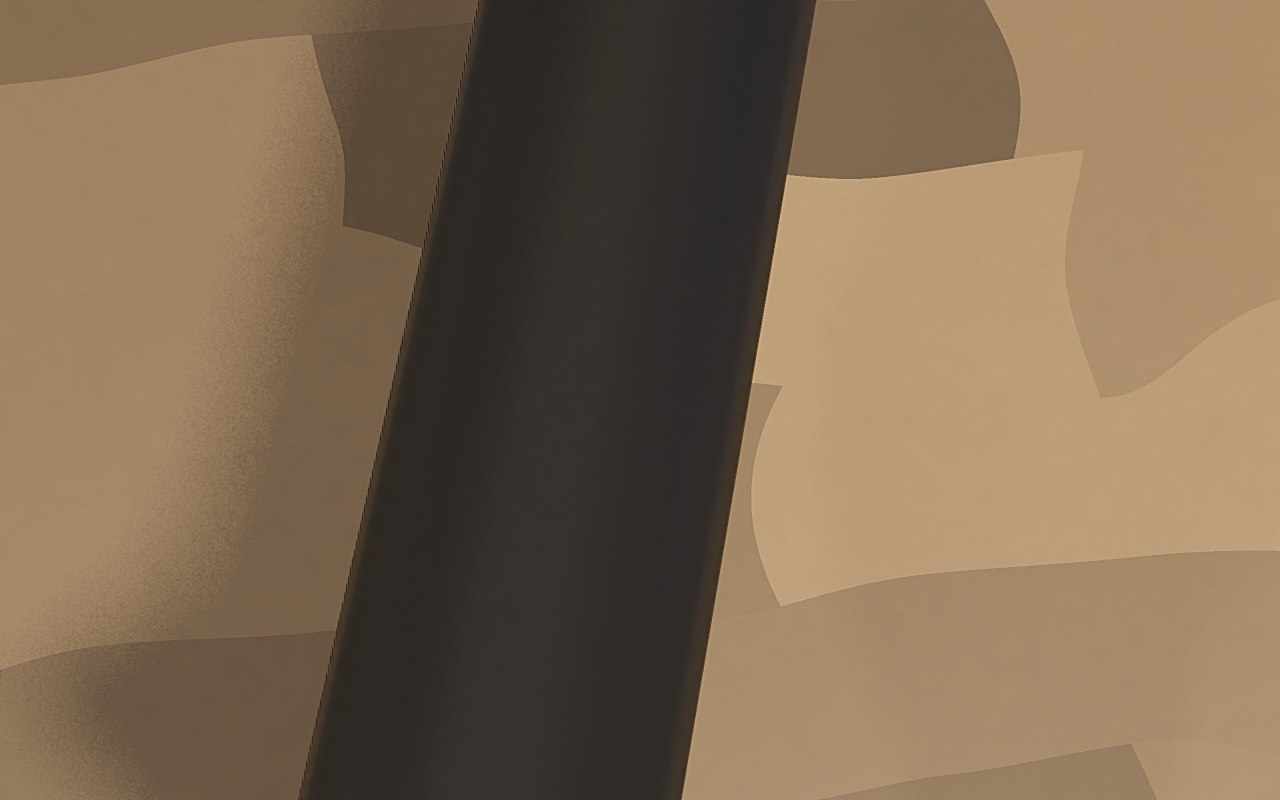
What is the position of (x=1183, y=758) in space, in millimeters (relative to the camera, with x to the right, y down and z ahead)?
(95, 63, 678)

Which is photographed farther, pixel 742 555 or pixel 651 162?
pixel 742 555

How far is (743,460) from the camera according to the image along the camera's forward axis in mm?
686

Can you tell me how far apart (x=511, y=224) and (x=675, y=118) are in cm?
2.3

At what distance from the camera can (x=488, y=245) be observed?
0.427 meters

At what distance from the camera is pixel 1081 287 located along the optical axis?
691mm

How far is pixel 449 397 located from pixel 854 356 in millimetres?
278

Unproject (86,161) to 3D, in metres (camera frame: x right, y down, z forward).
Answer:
(-0.099, -0.043, 0.695)

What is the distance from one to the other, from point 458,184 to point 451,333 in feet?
0.075

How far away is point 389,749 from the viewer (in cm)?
39.4

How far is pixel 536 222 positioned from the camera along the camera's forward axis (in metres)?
0.426

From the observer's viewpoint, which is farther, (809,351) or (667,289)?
(809,351)

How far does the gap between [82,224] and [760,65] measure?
0.890 feet

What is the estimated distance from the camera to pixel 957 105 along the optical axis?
696 millimetres

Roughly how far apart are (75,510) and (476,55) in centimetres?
25.6

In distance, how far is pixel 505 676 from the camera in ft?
1.300

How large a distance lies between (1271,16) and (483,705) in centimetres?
34.6

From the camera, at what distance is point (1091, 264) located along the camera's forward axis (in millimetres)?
692

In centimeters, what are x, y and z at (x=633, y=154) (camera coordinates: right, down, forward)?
(-0.1, -2.7, 43.1)

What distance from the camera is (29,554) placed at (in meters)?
0.683

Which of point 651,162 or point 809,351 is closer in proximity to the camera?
point 651,162
